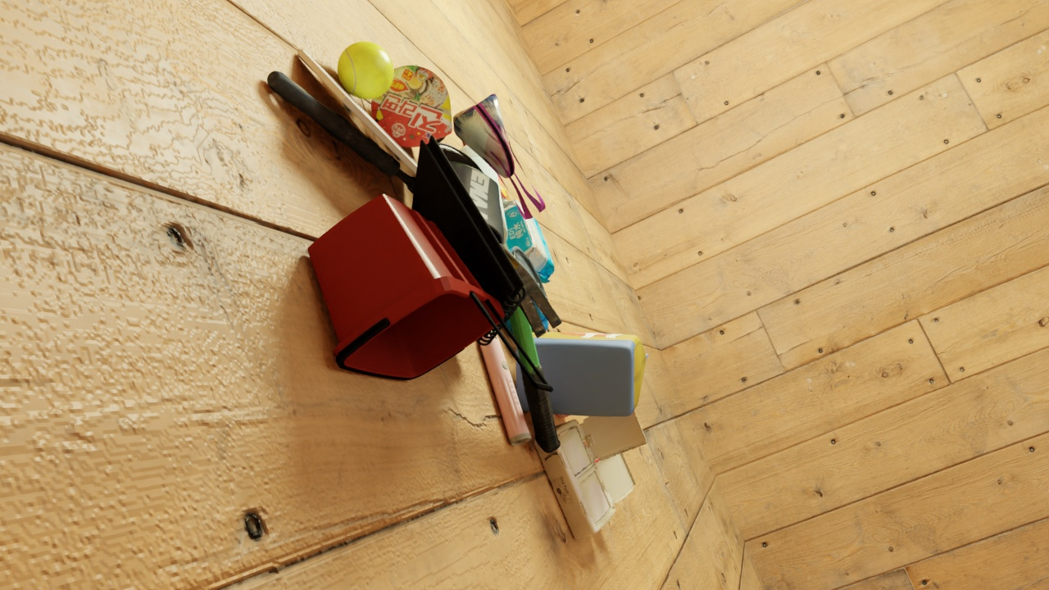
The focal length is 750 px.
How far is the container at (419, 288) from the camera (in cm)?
63.9
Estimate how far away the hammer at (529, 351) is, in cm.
84.8
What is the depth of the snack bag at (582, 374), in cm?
104.7
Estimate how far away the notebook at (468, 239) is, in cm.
77.2
